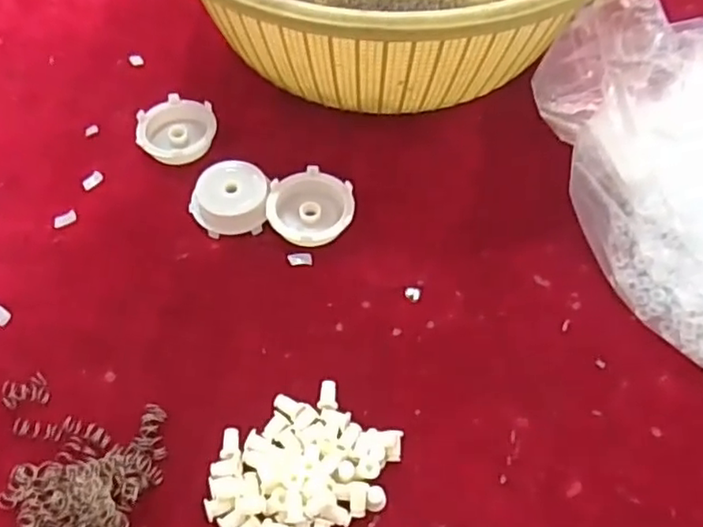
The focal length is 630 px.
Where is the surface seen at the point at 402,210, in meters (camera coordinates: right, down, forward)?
(0.035, -0.037, 0.438)

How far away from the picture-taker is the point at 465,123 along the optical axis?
474mm

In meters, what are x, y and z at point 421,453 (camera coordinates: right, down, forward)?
(0.038, 0.104, 0.349)

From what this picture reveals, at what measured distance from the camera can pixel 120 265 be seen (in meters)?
0.413

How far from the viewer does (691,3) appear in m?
0.583

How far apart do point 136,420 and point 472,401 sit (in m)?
0.193

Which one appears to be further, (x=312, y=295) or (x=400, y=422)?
(x=312, y=295)

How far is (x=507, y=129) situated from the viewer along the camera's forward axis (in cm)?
47.0

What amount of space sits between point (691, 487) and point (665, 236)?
0.460 feet

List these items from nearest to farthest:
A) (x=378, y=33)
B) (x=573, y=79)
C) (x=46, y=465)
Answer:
1. (x=46, y=465)
2. (x=378, y=33)
3. (x=573, y=79)

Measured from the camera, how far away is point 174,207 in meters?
0.440

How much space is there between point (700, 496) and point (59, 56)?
0.559 meters

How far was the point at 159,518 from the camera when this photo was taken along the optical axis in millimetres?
320

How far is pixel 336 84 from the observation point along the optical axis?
434mm

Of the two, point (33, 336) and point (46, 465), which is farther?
point (33, 336)

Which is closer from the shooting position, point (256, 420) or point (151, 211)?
point (256, 420)

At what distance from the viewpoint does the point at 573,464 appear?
349mm

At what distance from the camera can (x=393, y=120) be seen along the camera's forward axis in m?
0.480

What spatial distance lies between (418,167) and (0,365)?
305 mm

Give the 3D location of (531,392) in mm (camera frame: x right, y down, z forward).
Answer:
(103, 74, 370)

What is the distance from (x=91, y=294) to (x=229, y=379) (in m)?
0.114

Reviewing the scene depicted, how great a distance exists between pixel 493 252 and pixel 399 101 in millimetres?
125

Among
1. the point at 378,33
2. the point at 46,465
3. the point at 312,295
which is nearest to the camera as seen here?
the point at 46,465
